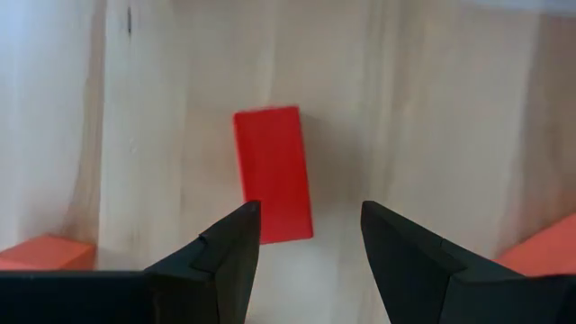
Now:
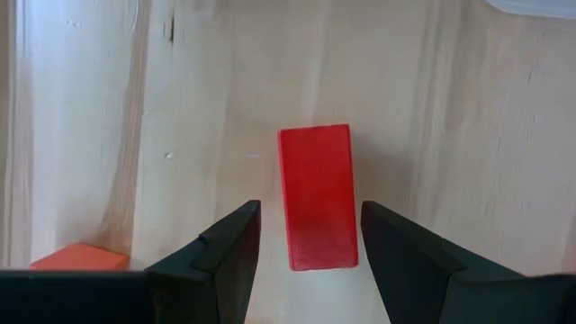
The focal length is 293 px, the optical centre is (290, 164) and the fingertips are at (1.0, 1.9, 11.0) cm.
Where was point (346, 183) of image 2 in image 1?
[297, 161]
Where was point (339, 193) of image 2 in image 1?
[291, 171]
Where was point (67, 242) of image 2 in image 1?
[33, 234]
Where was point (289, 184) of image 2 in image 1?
[246, 166]
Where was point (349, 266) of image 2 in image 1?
[304, 239]
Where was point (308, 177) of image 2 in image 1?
[261, 157]
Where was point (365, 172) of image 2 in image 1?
[320, 154]
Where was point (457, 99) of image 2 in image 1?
[402, 82]
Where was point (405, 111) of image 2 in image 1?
[354, 94]
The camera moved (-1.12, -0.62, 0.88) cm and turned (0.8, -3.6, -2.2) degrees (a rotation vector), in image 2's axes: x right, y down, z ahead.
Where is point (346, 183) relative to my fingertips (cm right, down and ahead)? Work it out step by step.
Match in image 1: (297, 161)
Lens distortion: small
Without the rotation = (297, 161) rotated by (-0.8, 3.6, 2.2) degrees = (315, 166)
Disparity in x = 315 - 346 = -31 px
Pixels from centre = 315 - 290 = 25 px
Depth = (focal length * move right - pixels from centre * move ahead) / disparity = (293 * (-1.12) - 25 * 0.88) / (-31) = (-328.16 - 22) / (-31) = -350.16 / (-31) = 11.3 cm
Right of the camera = (x - centre x) * depth / focal length = (346 - 290) * 11.3 / 293 = 2.2 cm
Down from the camera = (y - centre y) * depth / focal length = (183 - 164) * 11.3 / 293 = 0.7 cm
From the fingertips = (right, down, depth) - fingertips = (2.2, 0.7, 11.3) - (1.0, 1.9, 11.0) = (1.2, -1.2, 0.3) cm
Between the fingers? maybe
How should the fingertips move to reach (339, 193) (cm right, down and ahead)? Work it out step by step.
Match in image 1: (291, 171)
Lens distortion: small
Without the rotation = (291, 171) rotated by (-0.8, 3.6, 2.2) degrees = (309, 176)
Disparity in x = 309 - 339 = -30 px
Pixels from centre = 309 - 290 = 19 px
Depth = (focal length * move right - pixels from centre * move ahead) / disparity = (293 * (-1.12) - 19 * 0.88) / (-30) = (-328.16 - 16.72) / (-30) = -344.88 / (-30) = 11.5 cm
Right of the camera = (x - centre x) * depth / focal length = (339 - 290) * 11.5 / 293 = 1.9 cm
Down from the camera = (y - centre y) * depth / focal length = (193 - 164) * 11.5 / 293 = 1.1 cm
From the fingertips = (right, down, depth) - fingertips = (1.9, 1.1, 11.5) - (1.0, 1.9, 11.0) = (0.9, -0.8, 0.5) cm
Between the fingers? maybe
